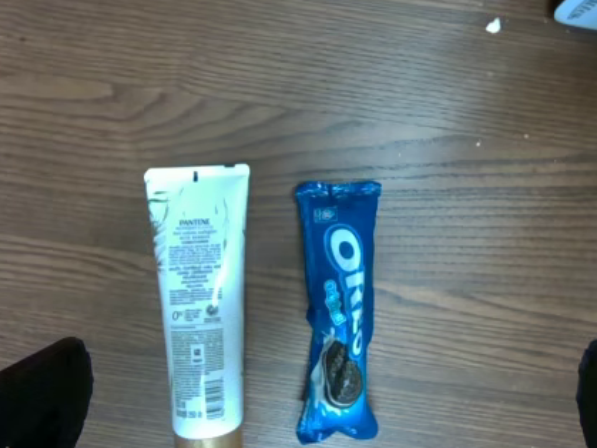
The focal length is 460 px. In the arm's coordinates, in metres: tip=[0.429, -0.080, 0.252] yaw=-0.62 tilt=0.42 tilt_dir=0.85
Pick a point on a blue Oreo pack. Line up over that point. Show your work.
Blue Oreo pack: at (336, 207)
Where the gripper would land: (312, 239)
Error right in the picture ≈ 0.018 m
Error up in the picture ≈ 0.023 m
Picture right, in the arm's axes = (cos(yaw), sin(yaw)) = (cos(-0.62), sin(-0.62)) = (0.814, -0.581)
Picture up, in the arm's axes = (-sin(yaw), cos(yaw)) = (0.581, 0.814)
Move = error right × picture right + error up × picture up = 0.018 × (0.814, -0.581) + 0.023 × (0.581, 0.814) = (0.028, 0.008) m
Target = tip + move = (0.429, -0.080) + (0.028, 0.008) = (0.457, -0.072) m
Distance to move = √(0.028² + 0.008²) = 0.029 m
Lined up to begin with (within 0.02 m)? 0.029 ≥ 0.02, so no
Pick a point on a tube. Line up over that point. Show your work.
Tube: at (198, 194)
Where the gripper would land: (312, 239)
Error right in the picture ≈ -0.082 m
Error up in the picture ≈ 0.031 m
Picture right, in the arm's axes = (cos(yaw), sin(yaw)) = (cos(-0.62), sin(-0.62)) = (0.814, -0.581)
Picture up, in the arm's axes = (-sin(yaw), cos(yaw)) = (0.581, 0.814)
Move = error right × picture right + error up × picture up = -0.082 × (0.814, -0.581) + 0.031 × (0.581, 0.814) = (-0.049, 0.073) m
Target = tip + move = (0.429, -0.080) + (-0.049, 0.073) = (0.380, -0.007) m
Distance to move = √((-0.049)² + 0.073²) = 0.088 m
Lined up to begin with (within 0.02 m)? 0.088 ≥ 0.02, so no
